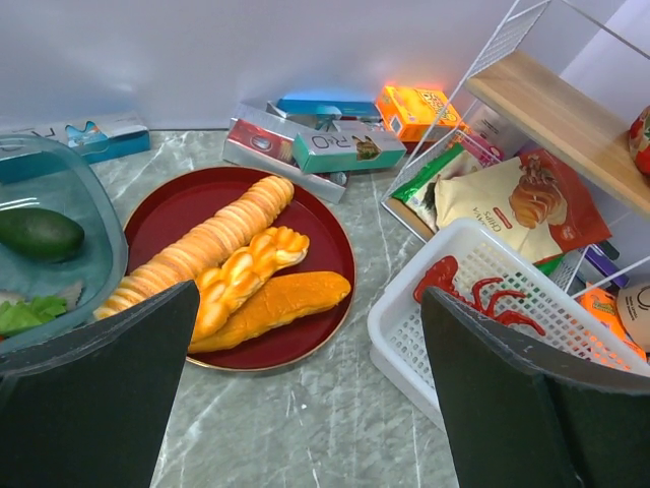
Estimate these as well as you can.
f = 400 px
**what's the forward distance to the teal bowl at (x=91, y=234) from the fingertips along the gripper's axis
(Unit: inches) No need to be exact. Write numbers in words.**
Nine inches.

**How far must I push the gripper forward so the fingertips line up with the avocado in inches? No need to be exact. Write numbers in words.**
Eight inches.

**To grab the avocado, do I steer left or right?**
Left.

